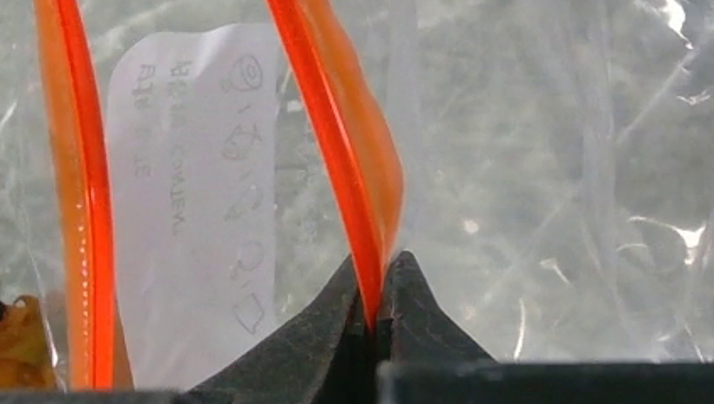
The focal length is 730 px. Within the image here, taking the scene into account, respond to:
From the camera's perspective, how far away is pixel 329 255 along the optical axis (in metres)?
0.38

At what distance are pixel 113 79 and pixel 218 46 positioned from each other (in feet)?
0.22

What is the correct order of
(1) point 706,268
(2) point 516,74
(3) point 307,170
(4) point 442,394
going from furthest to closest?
1. (3) point 307,170
2. (2) point 516,74
3. (1) point 706,268
4. (4) point 442,394

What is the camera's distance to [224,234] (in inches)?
15.46

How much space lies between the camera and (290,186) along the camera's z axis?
38.5 centimetres

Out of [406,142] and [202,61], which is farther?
[202,61]

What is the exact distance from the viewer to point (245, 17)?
15.57 inches

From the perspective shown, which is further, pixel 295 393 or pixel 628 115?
pixel 628 115

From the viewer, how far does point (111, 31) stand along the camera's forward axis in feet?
1.39

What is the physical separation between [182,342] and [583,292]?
0.684 feet

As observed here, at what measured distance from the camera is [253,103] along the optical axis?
15.47 inches

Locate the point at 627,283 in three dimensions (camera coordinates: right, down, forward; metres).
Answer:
(0.125, 0.038, 0.330)

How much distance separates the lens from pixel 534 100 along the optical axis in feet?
1.13

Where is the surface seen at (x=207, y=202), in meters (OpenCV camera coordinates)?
(-0.079, 0.000, 0.396)

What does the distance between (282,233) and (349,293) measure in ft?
0.88

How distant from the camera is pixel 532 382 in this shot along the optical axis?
34mm

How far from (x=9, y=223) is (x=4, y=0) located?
0.13 metres

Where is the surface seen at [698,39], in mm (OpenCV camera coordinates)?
(155, -74, 319)

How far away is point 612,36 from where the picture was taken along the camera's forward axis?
33.2 cm

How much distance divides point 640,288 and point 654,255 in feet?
0.06

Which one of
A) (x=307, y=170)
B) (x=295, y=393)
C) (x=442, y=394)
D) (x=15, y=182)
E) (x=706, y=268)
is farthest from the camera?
(x=15, y=182)

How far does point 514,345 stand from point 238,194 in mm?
162
